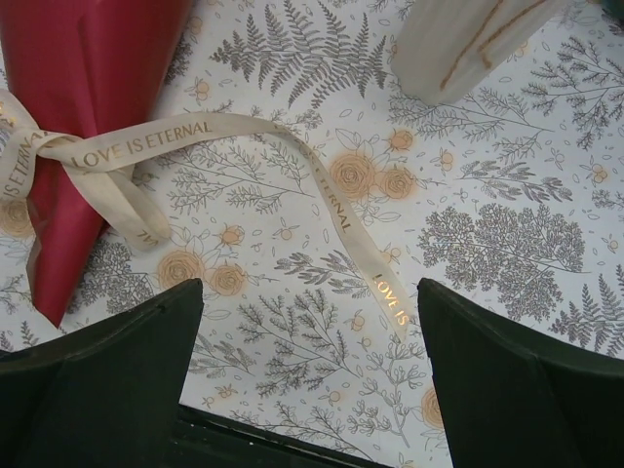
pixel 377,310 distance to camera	33.8 cm.
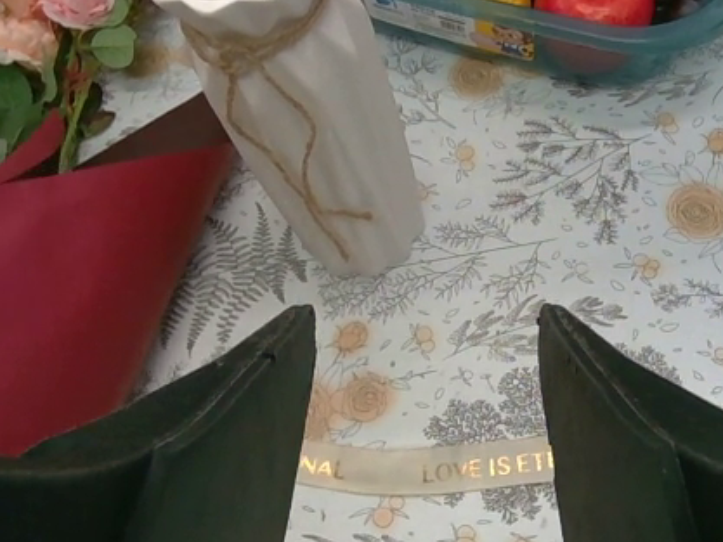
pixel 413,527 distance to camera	38.0 cm.
